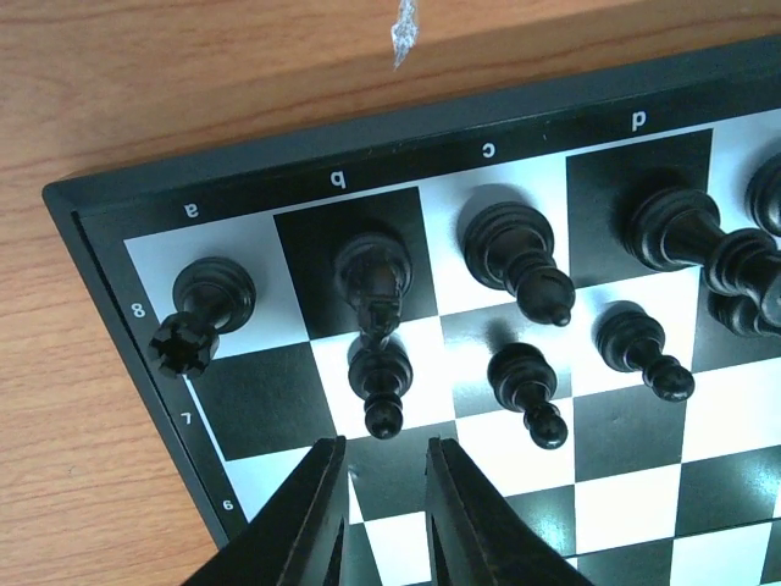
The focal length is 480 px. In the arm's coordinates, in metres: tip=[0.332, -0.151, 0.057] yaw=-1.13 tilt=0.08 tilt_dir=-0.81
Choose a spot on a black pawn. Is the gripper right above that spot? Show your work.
Black pawn: at (521, 379)
Where the gripper would land: (386, 440)
Gap right in the image ~ 0.034 m
Gap up in the image ~ 0.006 m
Image right, in the arm's axes = (cos(yaw), sin(yaw)) = (cos(-1.13), sin(-1.13)) = (0.427, -0.904)
Image up, in the arm's axes = (-sin(yaw), cos(yaw)) = (0.904, 0.427)
Move = gap right * image right + gap up * image up = 0.034 * (0.427, -0.904) + 0.006 * (0.904, 0.427) = (0.020, -0.028) m
Goal = tip + move = (0.332, -0.151) + (0.020, -0.028) = (0.352, -0.179) m
Length of the move = sqrt(0.020**2 + (-0.028)**2) = 0.034 m
Lined up (within 0.02 m)? 0.034 >= 0.02, so no
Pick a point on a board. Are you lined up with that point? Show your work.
Board: at (657, 493)
Where the gripper would land: (386, 440)
Gap right in the image ~ 0.084 m
Gap up in the image ~ -0.042 m
Image right, in the arm's axes = (cos(yaw), sin(yaw)) = (cos(-1.13), sin(-1.13)) = (0.427, -0.904)
Image up, in the arm's axes = (-sin(yaw), cos(yaw)) = (0.904, 0.427)
Move = gap right * image right + gap up * image up = 0.084 * (0.427, -0.904) + (-0.042) * (0.904, 0.427) = (-0.002, -0.094) m
Goal = tip + move = (0.332, -0.151) + (-0.002, -0.094) = (0.330, -0.245) m
Length of the move = sqrt((-0.002)**2 + (-0.094)**2) = 0.094 m
Lined up (within 0.02 m)? 0.094 >= 0.02, so no
